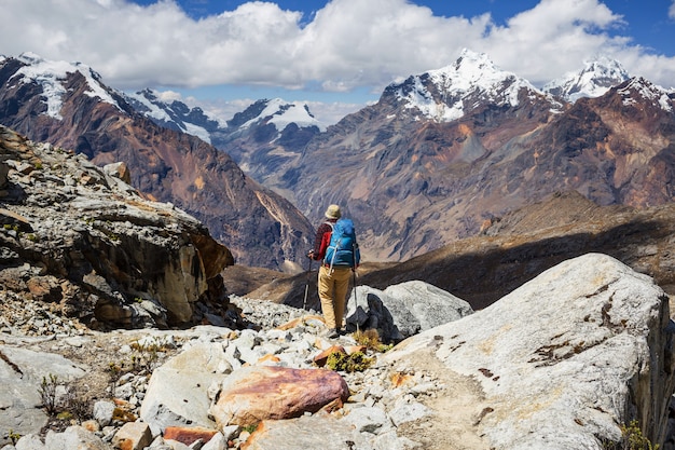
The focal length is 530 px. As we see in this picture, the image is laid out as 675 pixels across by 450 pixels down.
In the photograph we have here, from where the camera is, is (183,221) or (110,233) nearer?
(110,233)

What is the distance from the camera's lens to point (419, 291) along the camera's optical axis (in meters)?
21.0

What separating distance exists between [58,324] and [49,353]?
3.65m

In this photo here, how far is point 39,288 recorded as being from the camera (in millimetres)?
14672

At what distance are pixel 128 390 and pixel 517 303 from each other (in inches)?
295

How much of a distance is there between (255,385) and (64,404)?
2998mm

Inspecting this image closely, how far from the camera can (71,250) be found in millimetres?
16312

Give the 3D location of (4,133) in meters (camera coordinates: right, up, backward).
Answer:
(-13.82, 3.81, -22.08)

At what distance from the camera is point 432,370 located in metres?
9.40

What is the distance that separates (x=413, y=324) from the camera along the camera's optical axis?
19.0 meters

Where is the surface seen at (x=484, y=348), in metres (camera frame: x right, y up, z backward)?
(2.66, -2.22, -9.60)

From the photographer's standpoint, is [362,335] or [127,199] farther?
[127,199]

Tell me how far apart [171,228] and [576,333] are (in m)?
16.4

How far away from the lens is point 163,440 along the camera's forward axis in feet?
25.0

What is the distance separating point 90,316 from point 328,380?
31.7 feet

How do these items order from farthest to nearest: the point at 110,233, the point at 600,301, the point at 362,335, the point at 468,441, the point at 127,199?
the point at 127,199, the point at 110,233, the point at 362,335, the point at 600,301, the point at 468,441

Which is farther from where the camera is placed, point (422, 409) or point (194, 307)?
point (194, 307)

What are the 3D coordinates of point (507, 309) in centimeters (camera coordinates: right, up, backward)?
(342, -170, -1071)

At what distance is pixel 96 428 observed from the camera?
25.5ft

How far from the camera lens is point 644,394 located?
8398 mm

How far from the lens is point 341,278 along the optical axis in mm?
14172

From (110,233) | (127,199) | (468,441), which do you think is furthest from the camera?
(127,199)

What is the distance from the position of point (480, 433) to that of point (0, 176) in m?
16.6
